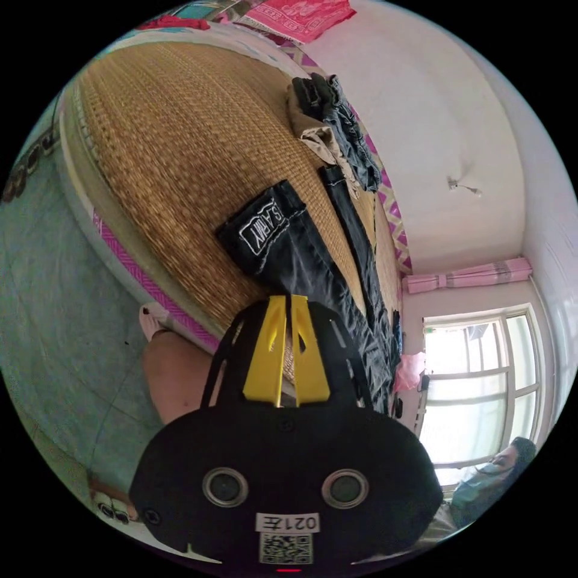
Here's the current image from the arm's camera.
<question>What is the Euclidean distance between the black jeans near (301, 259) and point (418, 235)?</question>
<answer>roughly 285.1 centimetres</answer>
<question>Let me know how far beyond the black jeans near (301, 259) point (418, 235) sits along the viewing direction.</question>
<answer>roughly 184.3 centimetres</answer>
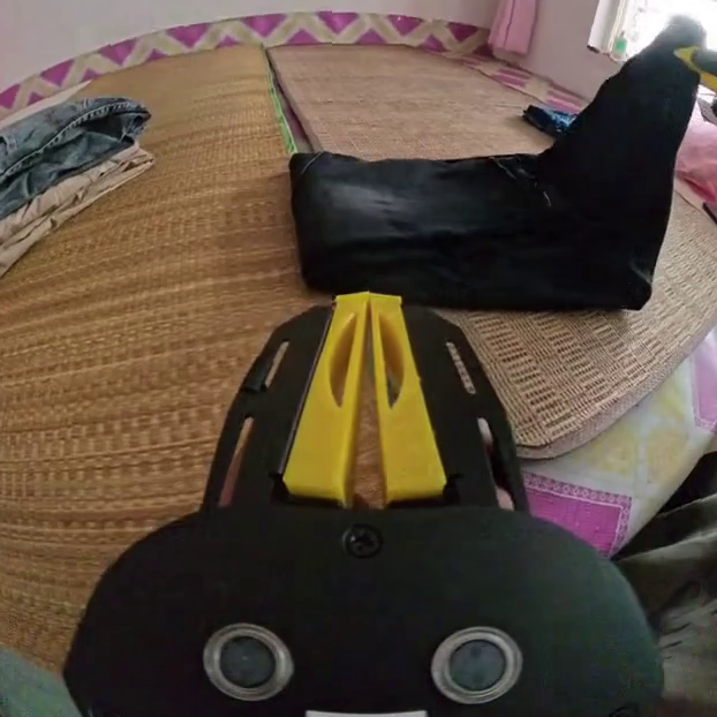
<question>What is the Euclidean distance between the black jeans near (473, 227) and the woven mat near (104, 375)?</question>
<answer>roughly 48.3 centimetres</answer>
